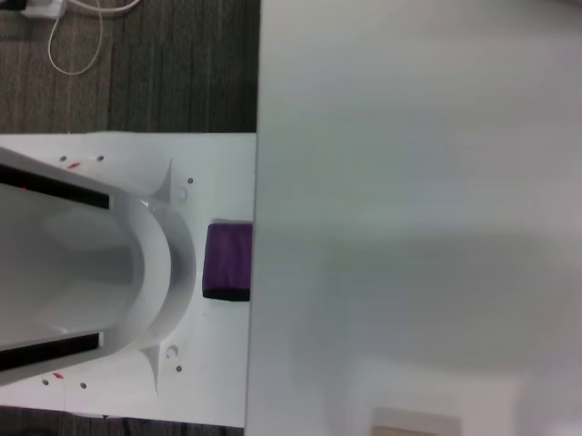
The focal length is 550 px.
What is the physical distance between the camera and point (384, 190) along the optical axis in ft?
0.71

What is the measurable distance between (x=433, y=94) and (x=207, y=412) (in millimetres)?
633

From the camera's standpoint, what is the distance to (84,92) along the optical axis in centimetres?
117.5

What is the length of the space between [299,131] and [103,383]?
659 mm

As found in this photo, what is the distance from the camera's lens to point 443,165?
214mm

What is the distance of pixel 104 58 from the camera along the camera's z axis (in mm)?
1177

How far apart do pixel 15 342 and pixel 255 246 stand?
337mm

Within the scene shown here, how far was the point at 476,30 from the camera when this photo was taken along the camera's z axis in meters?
0.22

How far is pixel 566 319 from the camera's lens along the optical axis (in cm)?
20.0

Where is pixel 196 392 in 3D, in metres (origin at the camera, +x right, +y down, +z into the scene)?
(-0.135, 0.234, 0.746)

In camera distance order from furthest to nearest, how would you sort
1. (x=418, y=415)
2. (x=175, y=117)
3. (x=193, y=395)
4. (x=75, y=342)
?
(x=175, y=117) > (x=193, y=395) > (x=75, y=342) > (x=418, y=415)

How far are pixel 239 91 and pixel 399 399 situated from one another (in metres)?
0.97

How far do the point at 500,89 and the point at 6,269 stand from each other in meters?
0.40

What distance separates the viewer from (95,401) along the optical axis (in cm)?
76.7

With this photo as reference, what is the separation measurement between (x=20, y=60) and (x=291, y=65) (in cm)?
119.2

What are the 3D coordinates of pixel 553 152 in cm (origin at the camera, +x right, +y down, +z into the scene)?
(9.5, -2.5, 20.7)

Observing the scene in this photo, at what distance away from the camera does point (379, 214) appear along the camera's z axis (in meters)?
0.22

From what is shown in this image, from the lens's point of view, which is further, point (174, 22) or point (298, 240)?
point (174, 22)

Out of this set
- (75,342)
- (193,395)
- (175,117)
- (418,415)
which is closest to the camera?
(418,415)

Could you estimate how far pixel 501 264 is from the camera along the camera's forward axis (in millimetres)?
206

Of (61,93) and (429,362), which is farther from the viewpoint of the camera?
(61,93)

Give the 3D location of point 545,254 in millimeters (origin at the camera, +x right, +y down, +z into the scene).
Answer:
(91, 13, 204)

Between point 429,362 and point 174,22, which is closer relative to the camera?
point 429,362
